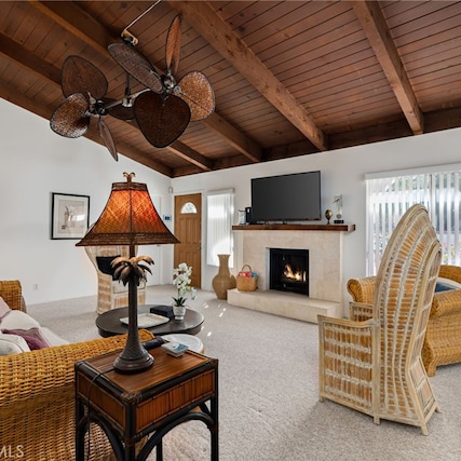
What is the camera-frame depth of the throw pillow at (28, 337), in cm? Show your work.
Edges: (1, 330), (49, 346)
Physical size parallel to the image plane ~ 33.2 cm
Apparent size = sqrt((49 - 1)**2 + (346 - 330)**2) = 51 px
Focal length ~ 310 px
Depth = focal length * physical size / apparent size = 310 * 33.2 / 51 = 201.8 cm
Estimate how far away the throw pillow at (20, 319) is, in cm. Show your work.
Edges: (0, 324), (39, 324)
Physical size parallel to the image plane ~ 32.9 cm
Apparent size = 39 - 0 = 39 px
Depth = focal length * physical size / apparent size = 310 * 32.9 / 39 = 261.5 cm
